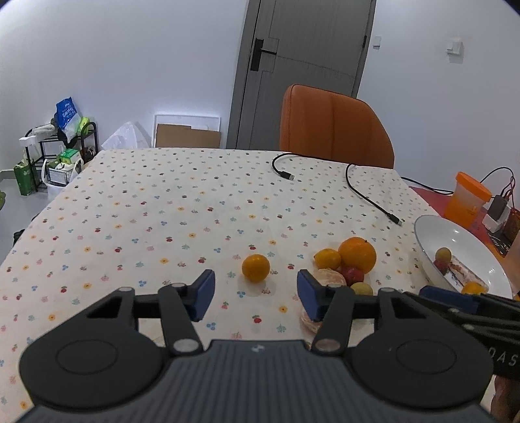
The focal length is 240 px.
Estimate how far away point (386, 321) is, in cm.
6.6
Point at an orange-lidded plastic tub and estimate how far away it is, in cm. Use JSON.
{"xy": [464, 200], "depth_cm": 37.4}
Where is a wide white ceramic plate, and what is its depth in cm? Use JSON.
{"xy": [435, 232], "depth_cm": 30.7}
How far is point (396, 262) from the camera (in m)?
0.27
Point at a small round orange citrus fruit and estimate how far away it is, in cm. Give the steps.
Pixel: (255, 266)
Endpoints: (245, 277), (266, 257)
Span in pixels = sqrt((266 - 245)**2 + (277 - 257)**2) = 29 px
Physical span ~ 2.6 cm
Distance = focal length * physical span / span in pixels = 240 * 2.6 / 29 = 21.5 cm
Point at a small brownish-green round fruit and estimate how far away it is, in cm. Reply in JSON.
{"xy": [443, 254], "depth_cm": 26.0}
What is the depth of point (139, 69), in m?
1.24
